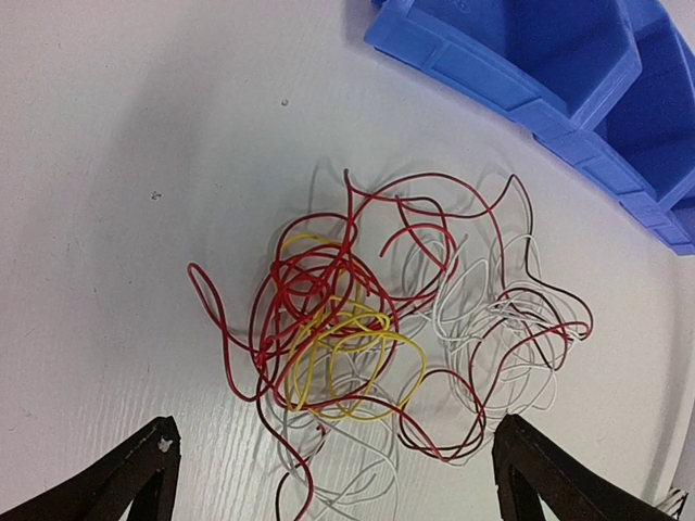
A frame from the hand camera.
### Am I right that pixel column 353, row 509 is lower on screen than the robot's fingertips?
Yes.

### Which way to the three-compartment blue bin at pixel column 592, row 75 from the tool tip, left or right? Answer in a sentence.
The side of the gripper that the three-compartment blue bin at pixel column 592, row 75 is on is the right.

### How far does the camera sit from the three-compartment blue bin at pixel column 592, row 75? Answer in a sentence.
The camera sees the three-compartment blue bin at pixel column 592, row 75 at a depth of 0.184 m.

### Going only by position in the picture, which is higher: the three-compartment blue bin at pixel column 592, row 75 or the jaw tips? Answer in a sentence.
The three-compartment blue bin at pixel column 592, row 75 is higher in the picture.

